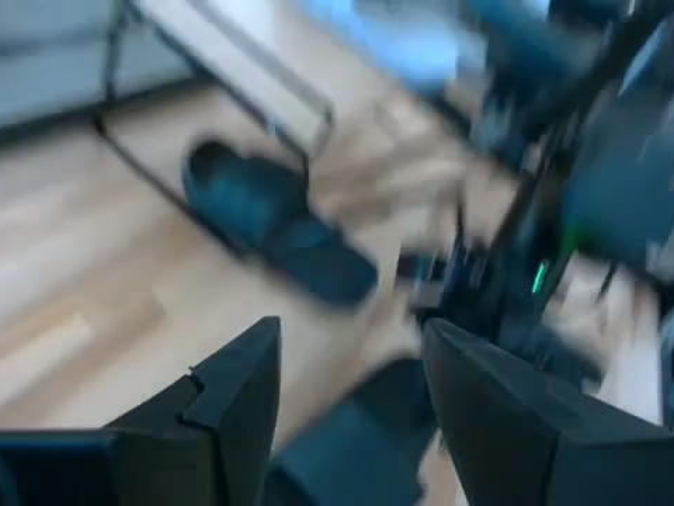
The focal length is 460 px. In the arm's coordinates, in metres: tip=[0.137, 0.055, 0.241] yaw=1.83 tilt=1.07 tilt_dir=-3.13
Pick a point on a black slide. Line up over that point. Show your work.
Black slide: pixel (245, 191)
Spot straight below the gripper: below the picture
Offset right in the picture ≈ 0.014 m
Offset up in the picture ≈ 0.259 m
Picture right, in the arm's axes = (cos(yaw), sin(yaw)) = (cos(1.83), sin(1.83)) = (-0.256, 0.967)
Picture up, in the arm's axes = (-sin(yaw), cos(yaw)) = (-0.967, -0.256)
Move = offset right × picture right + offset up × picture up = 0.014 × (-0.256, 0.967) + 0.259 × (-0.967, -0.256) = (-0.254, -0.053) m
New position = tip + move = (0.137, 0.055) + (-0.254, -0.053) = (-0.117, 0.002) m
Distance to move = √((-0.254)² + (-0.053)²) = 0.259 m
Lined up before the move (within 0.02 m)? 0.259 ≥ 0.02, so no
